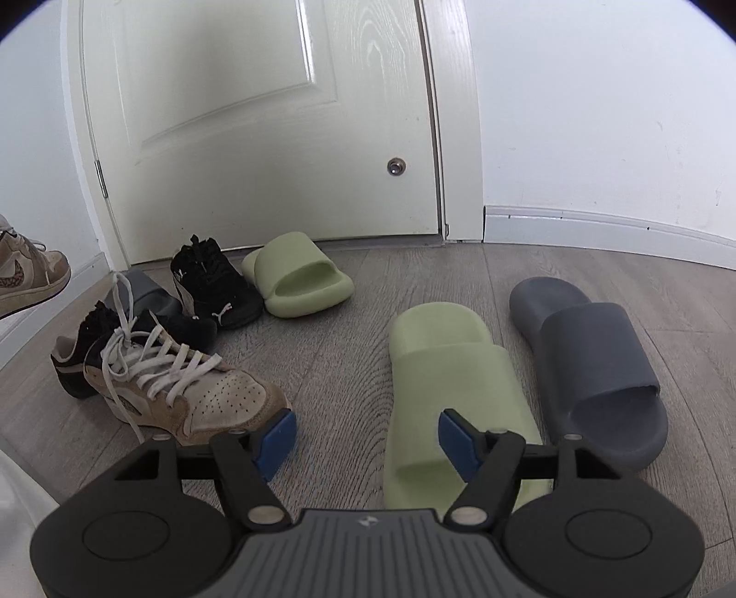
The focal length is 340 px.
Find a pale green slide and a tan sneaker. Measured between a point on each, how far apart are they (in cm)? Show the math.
Pale green slide: at (297, 281), depth ≈ 41.8 cm
Tan sneaker: at (152, 381), depth ≈ 22.5 cm
Offset across the image ≈ 12.8 cm
Depth offset = 41.8 - 22.5 = 19.3 cm
Distance = sqrt(offset across the image^2 + depth offset^2) = sqrt(12.8^2 + 19.3^2) = 23.2 cm
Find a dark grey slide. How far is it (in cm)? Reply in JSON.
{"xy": [596, 381], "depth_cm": 19.6}
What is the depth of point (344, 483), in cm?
21.3
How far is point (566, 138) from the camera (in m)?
0.425
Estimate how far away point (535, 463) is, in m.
0.079
